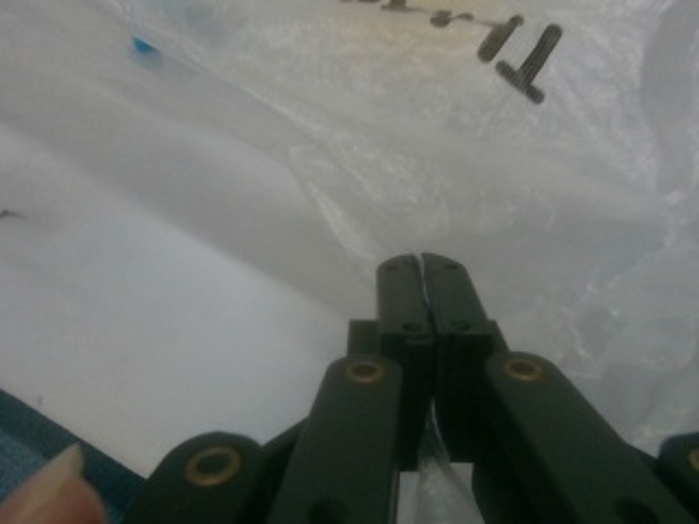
Who's farther from the camera here, the surface at 263,73 or the surface at 237,431?
Answer:
Probably the surface at 263,73.
Who's farther from the camera here, the surface at 588,361 or the surface at 374,361?
Answer:
Probably the surface at 588,361.
Give me the depth of the surface at 595,306. Round it.
Answer:
Close to 6 inches.
what depth is the surface at 641,289 at
Round it.
Answer:
6 inches or so.
Camera-to-surface at 20,402 range? Round it.
Answer:
Close to 6 inches.
How far is the surface at 595,306 located from the surface at 20,402? Round it.
Answer:
About 7 inches apart.
Quick check: how far is the surface at 263,73 from the surface at 588,361? Round it.
Answer:
Roughly 6 inches.
